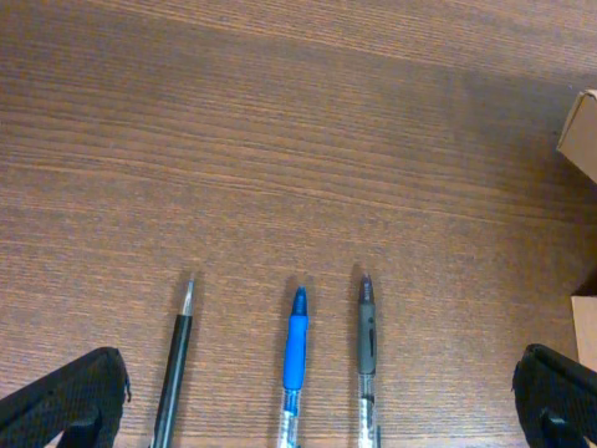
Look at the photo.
| the surface at x=178, y=322 z-depth (inches) | 9.2 |
| Euclidean distance the surface at x=202, y=93 to the surface at x=279, y=390 (inches) | 7.4 |
| camera depth of the surface at x=202, y=93 (inches) | 10.2 |
| lens-to-surface at x=279, y=390 distance (inches) | 9.3 |
| dist the surface at x=484, y=378 to the surface at x=23, y=319 (inches) | 10.8 |
| the surface at x=222, y=156 to the surface at x=15, y=84 straight line (inches) | 5.1 |
